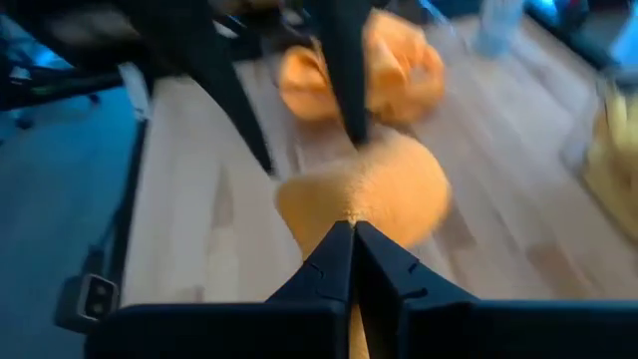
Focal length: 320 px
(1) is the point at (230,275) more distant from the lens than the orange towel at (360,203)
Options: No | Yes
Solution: Yes
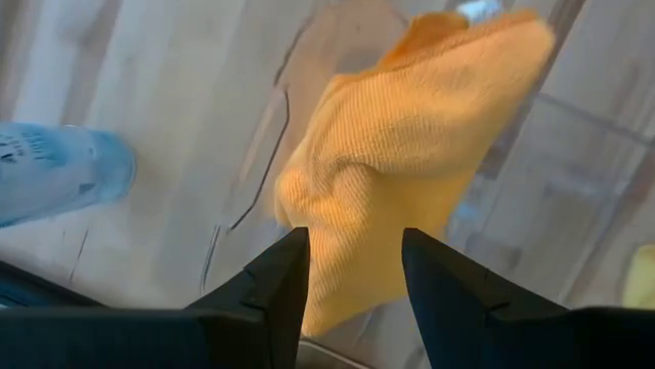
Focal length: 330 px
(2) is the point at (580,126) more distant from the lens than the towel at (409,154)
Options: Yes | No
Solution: Yes
